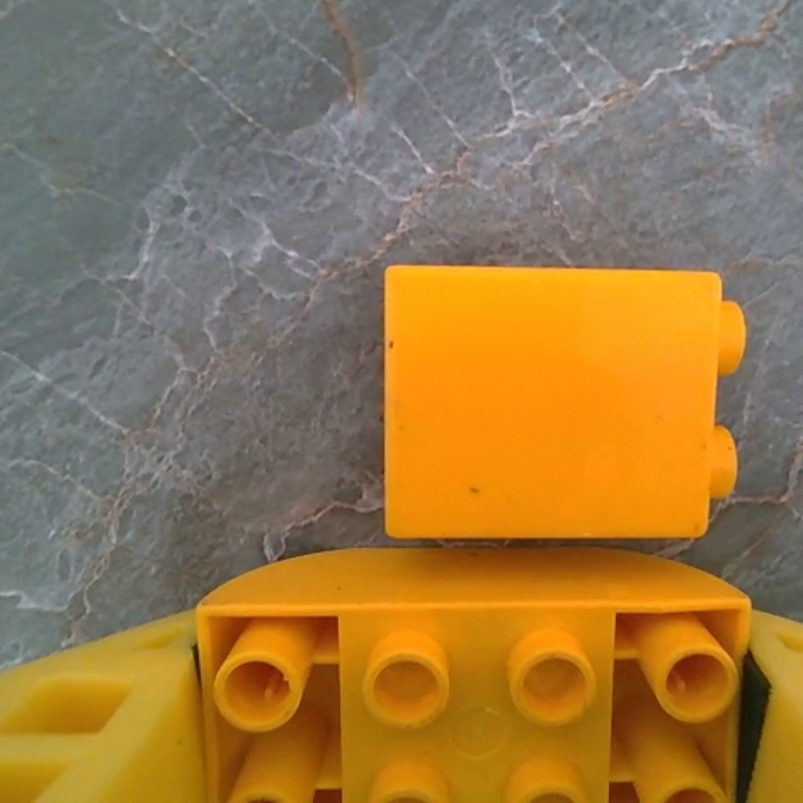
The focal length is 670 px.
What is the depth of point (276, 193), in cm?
8.8
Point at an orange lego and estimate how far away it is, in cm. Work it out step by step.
Pixel: (550, 393)
Edge pixels: (385, 402), (715, 402)
Span in pixels = 715 − 385 = 330 px
True span ≈ 3.8 cm
Distance from the camera = focal length × true span ÷ span in pixels = 670 × 3.8 ÷ 330 = 7.7 cm
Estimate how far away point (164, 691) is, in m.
0.07
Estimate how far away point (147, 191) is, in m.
0.09
